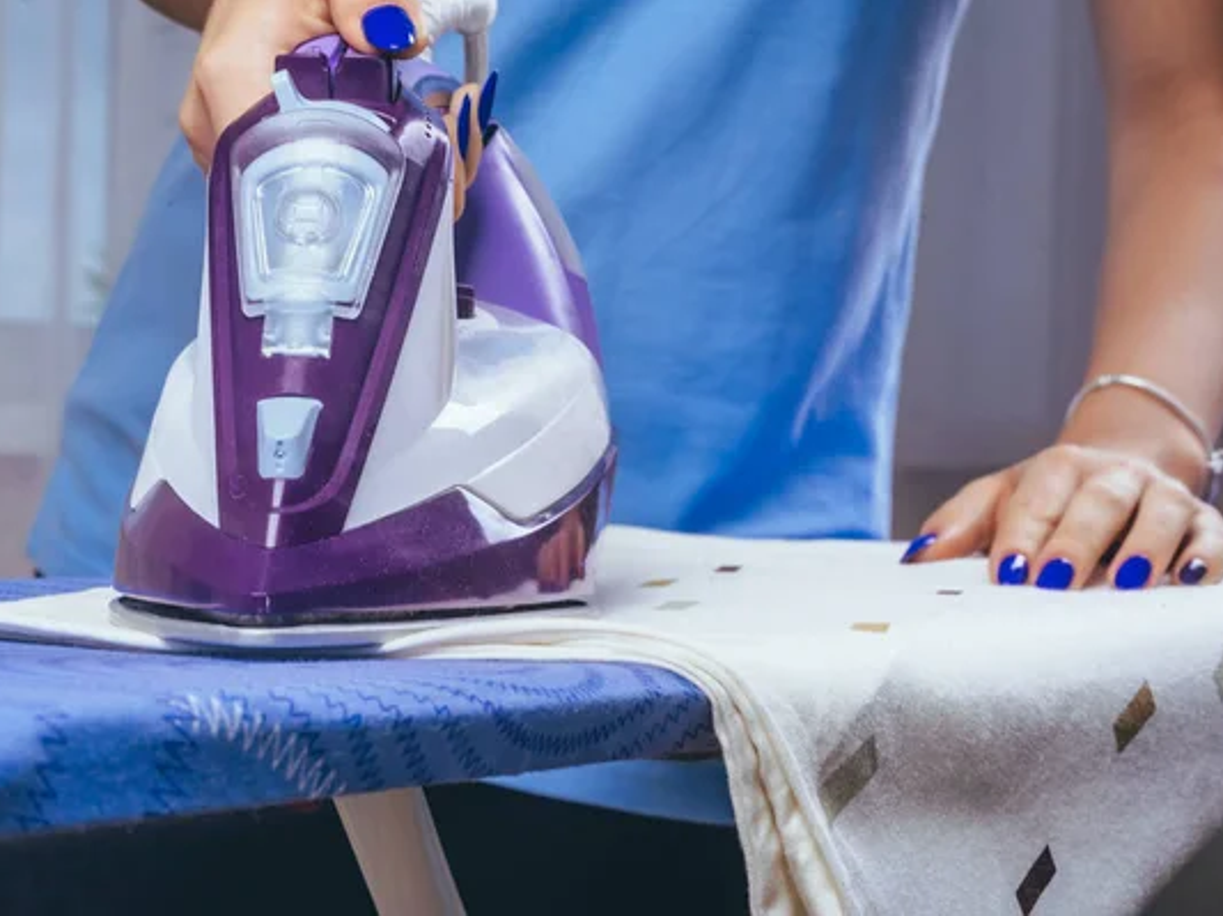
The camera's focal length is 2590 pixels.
- Depth of the silver bracelet located at 1182,412 from the viewer? Answer in centimetres.
- 91.5cm
- Checking: how far is the spot at pixel 299,63 from my camera right now? Answer in centimetres.
- 67.1cm
- From where this photo was taken, how far away is the spot at pixel 528,97? Answer in centimetres.
- 99.2cm
- By what amount is the spot at pixel 806,19 deeper than the purple and white iron located at 370,382? Answer in centimetres.
- 34.3cm
- Does the spot at pixel 522,253 lie beyond 120cm of the camera?
- no
- Determine the distance from the purple and white iron located at 370,382 to the silver bracelet located at 1182,412. Answer in centimetres.
- 37.2cm
- distance from the spot at pixel 806,19 to the spot at pixel 528,97? Answer in centimetres.
- 11.1cm
